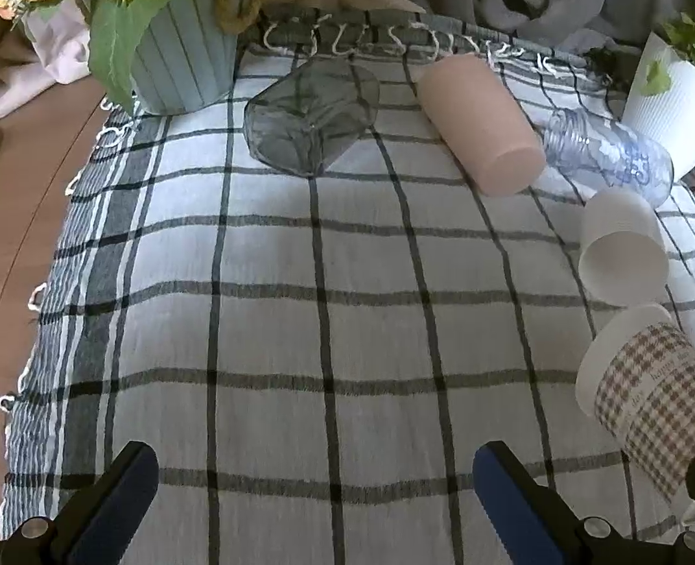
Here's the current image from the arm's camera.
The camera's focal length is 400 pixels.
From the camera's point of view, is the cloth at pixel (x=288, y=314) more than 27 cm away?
Nope
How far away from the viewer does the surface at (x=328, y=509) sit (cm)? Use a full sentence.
The surface at (x=328, y=509) lies at roughly 16.1 cm from the camera.
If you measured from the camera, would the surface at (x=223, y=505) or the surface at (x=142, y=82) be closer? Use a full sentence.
Weighing the surface at (x=223, y=505) against the surface at (x=142, y=82) for camera distance, the nearer is the surface at (x=223, y=505).
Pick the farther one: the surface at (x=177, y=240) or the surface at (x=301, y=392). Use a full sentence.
Between the surface at (x=177, y=240) and the surface at (x=301, y=392), the greater distance from the camera belongs to the surface at (x=177, y=240).
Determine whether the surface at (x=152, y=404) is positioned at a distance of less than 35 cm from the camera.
Yep
